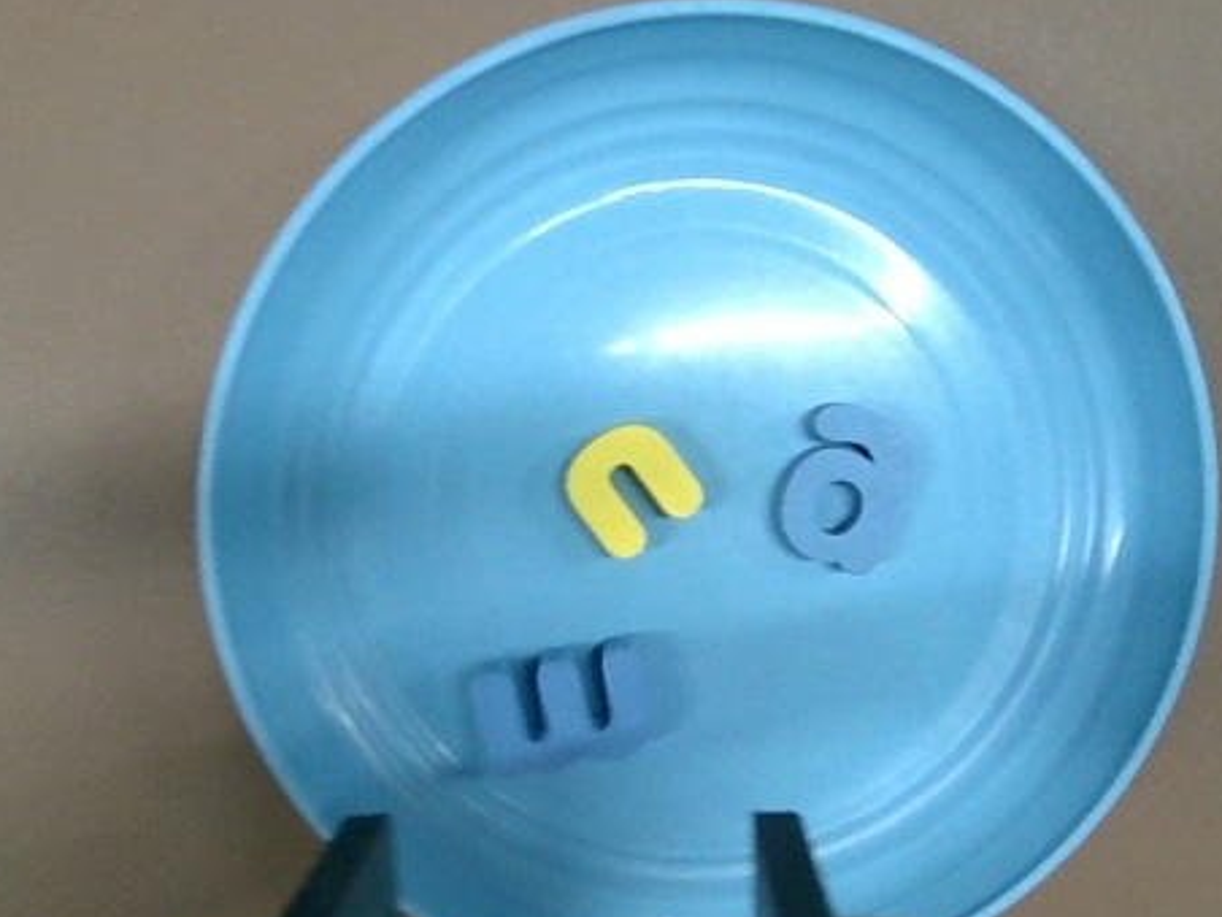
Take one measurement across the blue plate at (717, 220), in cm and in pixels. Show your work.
True span ≈ 19.4 cm
Edges: (220, 643), (1193, 349)
Span in the image = √((1193 − 220)² + (643 − 349)²) = 1016 px
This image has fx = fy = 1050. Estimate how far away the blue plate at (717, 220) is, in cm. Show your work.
Distance from the camera = focal length × true span / span in the image = 1050 × 19.4 / 1016 = 20.0 cm
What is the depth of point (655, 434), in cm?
21.1
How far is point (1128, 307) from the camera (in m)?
0.202
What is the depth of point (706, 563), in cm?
22.2
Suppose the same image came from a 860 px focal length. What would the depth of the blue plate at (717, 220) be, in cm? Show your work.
Distance from the camera = focal length × true span / span in the image = 860 × 19.4 / 1016 = 16.4 cm
